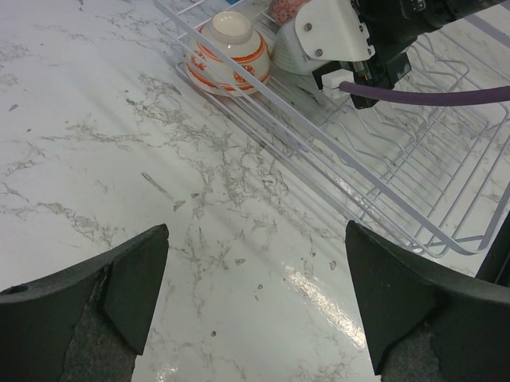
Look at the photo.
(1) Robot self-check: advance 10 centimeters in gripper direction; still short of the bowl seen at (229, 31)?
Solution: Yes.
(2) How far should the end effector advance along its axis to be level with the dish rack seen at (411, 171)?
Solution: 20.8 centimeters.
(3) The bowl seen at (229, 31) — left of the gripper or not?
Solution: Yes.
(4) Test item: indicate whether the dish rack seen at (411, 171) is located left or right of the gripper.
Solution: Right.
